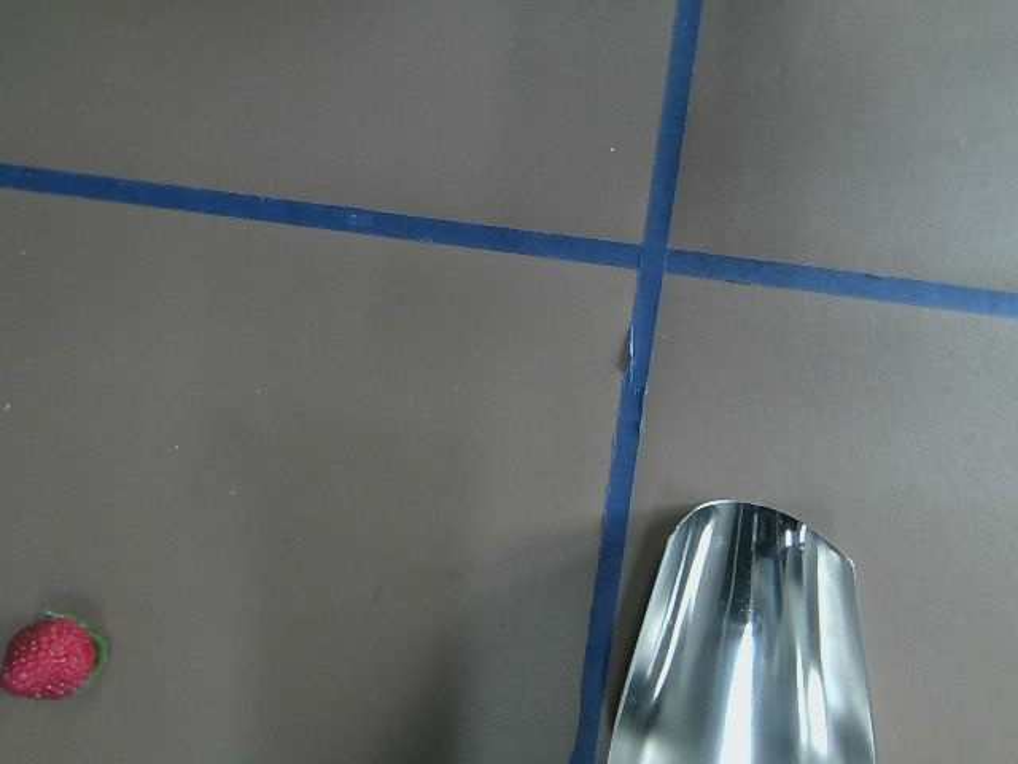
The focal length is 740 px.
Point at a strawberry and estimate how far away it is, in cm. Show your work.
Location: (51, 658)
Endpoints: (41, 699), (68, 617)
Apparent span = √((68 - 41)² + (699 - 617)²) = 86 px
Real span ≈ 3.3 cm
Depth = focal length · real span / apparent span = 740 · 3.3 / 86 = 28.4 cm
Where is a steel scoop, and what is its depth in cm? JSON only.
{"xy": [748, 639], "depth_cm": 28.5}
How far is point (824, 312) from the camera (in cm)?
29.6
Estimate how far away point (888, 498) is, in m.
0.297
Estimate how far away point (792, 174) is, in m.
0.295
